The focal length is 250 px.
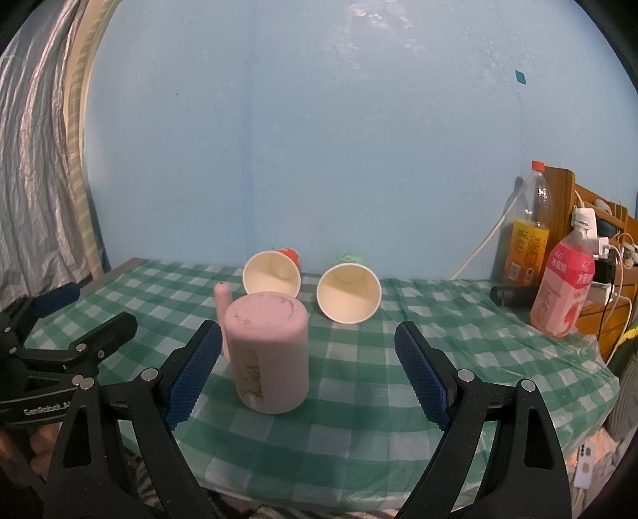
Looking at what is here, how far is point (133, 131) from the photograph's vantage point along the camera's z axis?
41.5cm

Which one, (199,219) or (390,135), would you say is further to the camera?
(199,219)

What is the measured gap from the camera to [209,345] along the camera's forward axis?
9.4 cm

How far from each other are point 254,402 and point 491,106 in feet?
1.941

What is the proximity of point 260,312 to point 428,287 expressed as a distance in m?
0.346

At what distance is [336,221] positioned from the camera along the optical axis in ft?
1.440

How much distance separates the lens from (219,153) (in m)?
0.419

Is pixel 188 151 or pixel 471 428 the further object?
pixel 188 151

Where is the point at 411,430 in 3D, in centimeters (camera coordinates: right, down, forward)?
(8.9, 15.0, 16.4)

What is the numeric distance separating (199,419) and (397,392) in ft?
0.625

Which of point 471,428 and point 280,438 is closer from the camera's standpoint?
point 471,428

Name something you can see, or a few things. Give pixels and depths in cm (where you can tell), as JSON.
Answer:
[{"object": "orange paper cup", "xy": [273, 276], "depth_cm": 42.1}, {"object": "green paper cup", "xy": [349, 294], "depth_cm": 38.1}, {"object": "pink cup", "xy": [269, 351], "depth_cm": 16.3}, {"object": "pink drink bottle", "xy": [564, 288]}, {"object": "counter", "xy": [459, 319], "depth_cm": 31.1}, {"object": "orange drink bottle", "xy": [526, 240]}]

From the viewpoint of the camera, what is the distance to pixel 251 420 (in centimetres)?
18.0

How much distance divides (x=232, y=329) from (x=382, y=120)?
0.394 m

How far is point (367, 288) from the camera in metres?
0.347

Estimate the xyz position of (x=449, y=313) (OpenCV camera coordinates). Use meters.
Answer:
(0.217, 0.084, 0.330)

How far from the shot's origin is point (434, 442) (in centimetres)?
14.7

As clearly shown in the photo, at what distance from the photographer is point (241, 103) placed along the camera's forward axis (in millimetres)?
379
